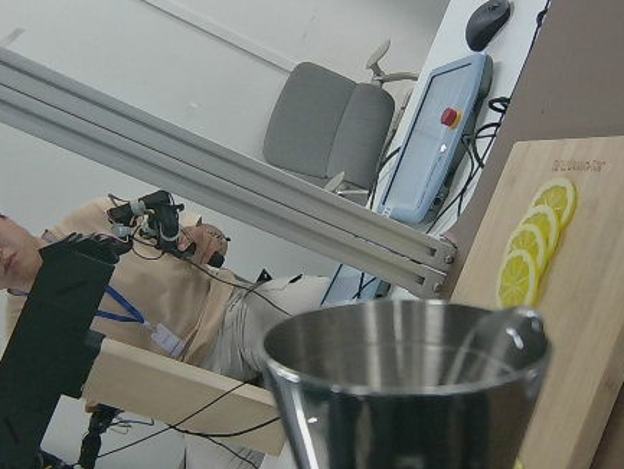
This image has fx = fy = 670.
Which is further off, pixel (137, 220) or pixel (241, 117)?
pixel (241, 117)
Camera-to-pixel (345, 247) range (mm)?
about 680 millimetres
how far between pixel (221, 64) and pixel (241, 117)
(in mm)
about 215 millimetres
